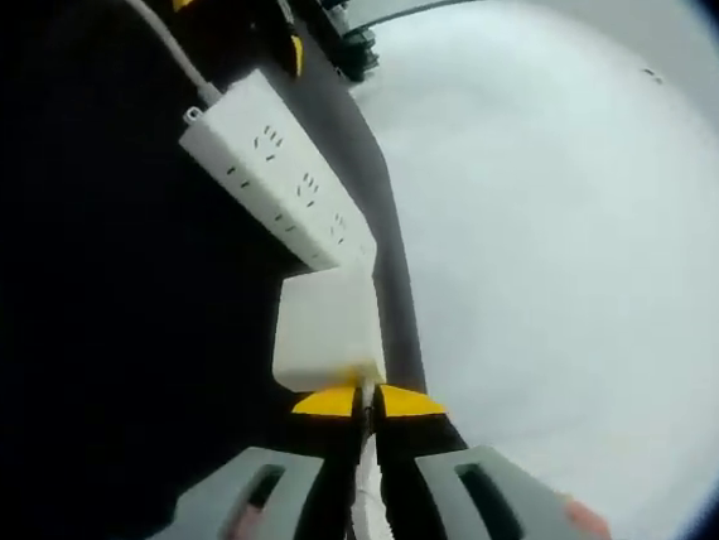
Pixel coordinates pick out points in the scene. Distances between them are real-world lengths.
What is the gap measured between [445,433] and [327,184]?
188mm

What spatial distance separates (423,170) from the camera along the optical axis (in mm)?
729

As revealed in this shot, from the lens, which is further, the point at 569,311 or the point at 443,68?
the point at 443,68

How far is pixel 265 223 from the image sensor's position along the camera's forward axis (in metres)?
0.165

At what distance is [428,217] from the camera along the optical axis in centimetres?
66.2

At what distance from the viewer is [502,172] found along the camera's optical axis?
2.011ft

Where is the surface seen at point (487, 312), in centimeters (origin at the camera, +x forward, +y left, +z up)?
(51.1, -26.8, -9.0)

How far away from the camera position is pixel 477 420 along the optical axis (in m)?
0.431

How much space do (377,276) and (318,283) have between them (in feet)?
0.802

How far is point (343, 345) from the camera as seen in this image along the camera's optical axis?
11.8cm

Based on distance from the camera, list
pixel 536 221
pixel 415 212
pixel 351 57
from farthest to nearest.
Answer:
pixel 351 57
pixel 415 212
pixel 536 221

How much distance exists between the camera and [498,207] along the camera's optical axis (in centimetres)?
58.3

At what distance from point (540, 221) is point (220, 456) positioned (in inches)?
26.99

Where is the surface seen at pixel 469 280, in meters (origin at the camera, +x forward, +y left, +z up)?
(0.554, -0.243, -0.024)

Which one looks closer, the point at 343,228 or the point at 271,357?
the point at 271,357

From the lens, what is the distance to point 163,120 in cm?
9.9

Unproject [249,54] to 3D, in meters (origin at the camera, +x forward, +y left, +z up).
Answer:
(0.184, 0.113, 0.213)

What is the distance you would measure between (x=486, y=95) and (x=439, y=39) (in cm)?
77.4

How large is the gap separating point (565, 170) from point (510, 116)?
283 millimetres

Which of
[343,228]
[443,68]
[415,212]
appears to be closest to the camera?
[343,228]

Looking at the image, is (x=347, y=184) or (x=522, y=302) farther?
(x=522, y=302)

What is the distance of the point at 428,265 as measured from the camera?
2.008 feet

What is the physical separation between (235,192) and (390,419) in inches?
5.55
